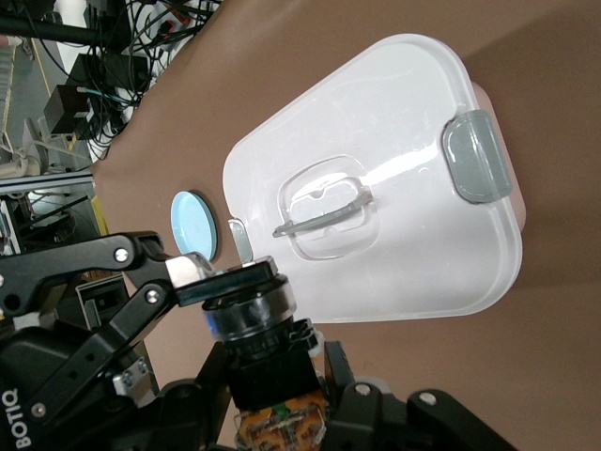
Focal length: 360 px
Relative to the camera, the spot at pixel 423,290 sits at a depth of 31 cm.
In camera coordinates, the spot at pixel 397,208 has a depth of 31 cm.
The distance of the spot at pixel 487,266 from the spot at pixel 258,388 is about 21 cm.
Subtracting the depth of the spot at pixel 502,365 from that of the spot at pixel 100,85 gives 55 cm.
Comparing how far the orange switch at 268,352 and the spot at pixel 487,266 are from the camera, the farther is the spot at pixel 487,266.
Along the camera's viewing axis, the spot at pixel 320,185 is 37 cm out.
